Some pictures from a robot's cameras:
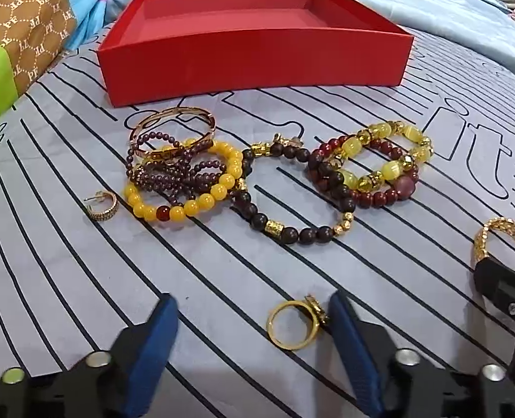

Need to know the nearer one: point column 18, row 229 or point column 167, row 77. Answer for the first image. point column 18, row 229
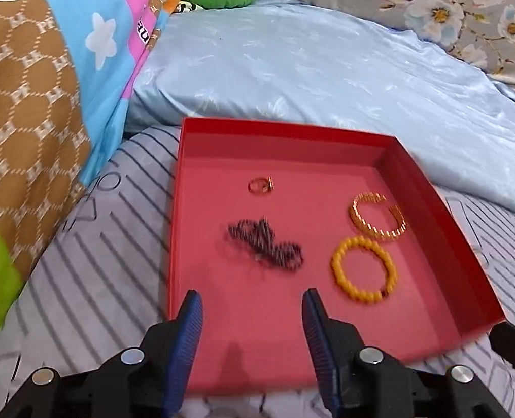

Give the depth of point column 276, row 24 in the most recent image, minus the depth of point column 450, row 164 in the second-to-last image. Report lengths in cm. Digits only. 47.3
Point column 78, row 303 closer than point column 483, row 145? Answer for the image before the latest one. yes
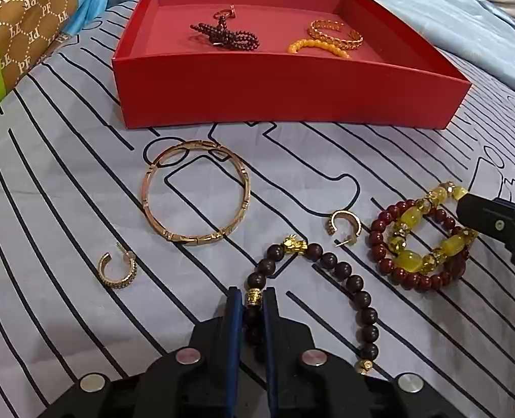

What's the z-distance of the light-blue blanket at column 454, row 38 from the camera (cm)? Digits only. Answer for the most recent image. 34.1
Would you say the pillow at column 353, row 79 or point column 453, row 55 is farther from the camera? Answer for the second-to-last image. point column 453, row 55
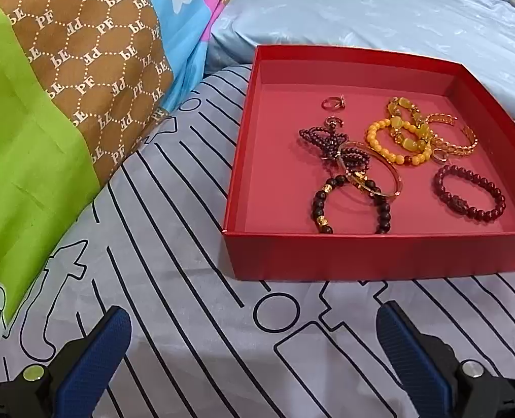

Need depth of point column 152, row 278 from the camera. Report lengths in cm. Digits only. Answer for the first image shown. 13.1
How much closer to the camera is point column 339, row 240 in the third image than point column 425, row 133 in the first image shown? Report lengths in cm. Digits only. 5.4
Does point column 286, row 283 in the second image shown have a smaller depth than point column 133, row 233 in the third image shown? no
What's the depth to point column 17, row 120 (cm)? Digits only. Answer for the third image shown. 16.9
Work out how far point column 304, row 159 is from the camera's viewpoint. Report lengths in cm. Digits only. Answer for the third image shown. 17.7
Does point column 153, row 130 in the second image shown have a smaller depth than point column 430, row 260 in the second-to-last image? no
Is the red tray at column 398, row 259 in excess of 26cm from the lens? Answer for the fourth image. no
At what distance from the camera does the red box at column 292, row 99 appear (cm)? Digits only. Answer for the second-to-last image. 17.7
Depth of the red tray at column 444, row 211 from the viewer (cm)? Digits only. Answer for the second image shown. 25.7
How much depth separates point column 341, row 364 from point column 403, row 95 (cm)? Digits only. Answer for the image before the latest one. 11.1
